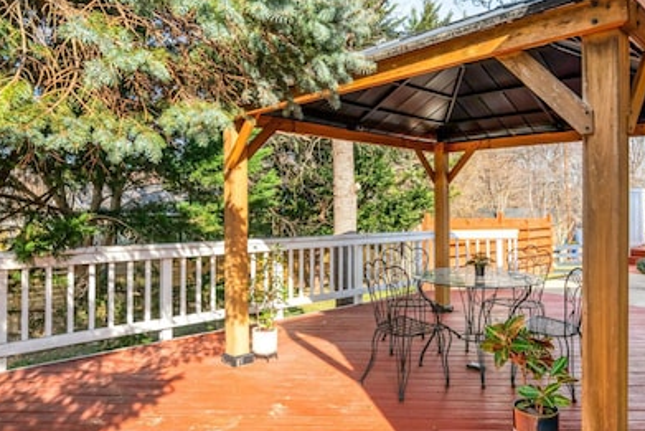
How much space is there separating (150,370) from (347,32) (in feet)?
11.0

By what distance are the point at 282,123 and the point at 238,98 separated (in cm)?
156

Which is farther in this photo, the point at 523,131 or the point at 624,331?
the point at 523,131

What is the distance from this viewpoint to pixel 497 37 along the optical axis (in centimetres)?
256

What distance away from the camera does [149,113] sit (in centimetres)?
295

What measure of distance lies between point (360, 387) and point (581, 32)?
2977mm

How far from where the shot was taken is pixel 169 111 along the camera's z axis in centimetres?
272

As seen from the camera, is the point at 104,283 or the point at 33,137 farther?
the point at 104,283

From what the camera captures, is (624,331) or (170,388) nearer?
(624,331)

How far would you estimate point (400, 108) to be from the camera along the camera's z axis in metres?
5.33

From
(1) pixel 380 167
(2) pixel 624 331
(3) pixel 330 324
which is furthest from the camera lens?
(1) pixel 380 167

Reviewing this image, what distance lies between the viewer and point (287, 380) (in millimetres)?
4144

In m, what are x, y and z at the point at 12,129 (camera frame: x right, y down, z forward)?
(-1.37, -0.39, 2.34)

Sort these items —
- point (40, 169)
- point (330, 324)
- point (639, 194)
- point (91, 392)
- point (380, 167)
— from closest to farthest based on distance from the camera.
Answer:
point (91, 392), point (40, 169), point (330, 324), point (380, 167), point (639, 194)

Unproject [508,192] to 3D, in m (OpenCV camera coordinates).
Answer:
(7.09, -0.87, 17.93)

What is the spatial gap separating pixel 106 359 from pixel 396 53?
12.6 feet

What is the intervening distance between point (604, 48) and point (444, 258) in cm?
433

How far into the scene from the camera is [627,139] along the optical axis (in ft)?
7.05

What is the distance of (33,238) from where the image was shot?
177 inches

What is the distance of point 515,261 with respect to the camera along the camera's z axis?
8.45 meters

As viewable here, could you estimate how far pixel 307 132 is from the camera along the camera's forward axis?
5118mm

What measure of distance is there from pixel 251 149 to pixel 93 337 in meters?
2.30

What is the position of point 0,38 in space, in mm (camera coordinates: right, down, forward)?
(-1572, -876, 2595)
